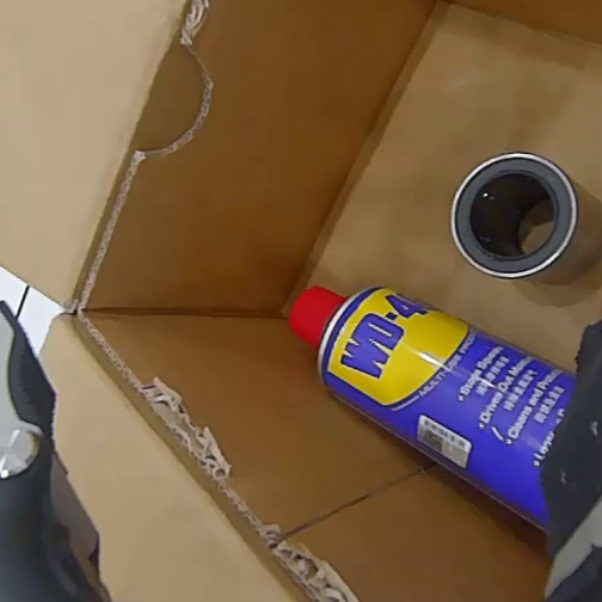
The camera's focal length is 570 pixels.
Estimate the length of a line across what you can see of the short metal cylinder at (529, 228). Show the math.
Actual size ≈ 5.0 cm
Edges: (526, 279), (535, 155)
Size in the image = √((535 − 526)² + (279 − 155)²) = 124 px
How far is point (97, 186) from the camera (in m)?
0.26
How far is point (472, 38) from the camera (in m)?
0.32
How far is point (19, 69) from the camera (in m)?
0.26
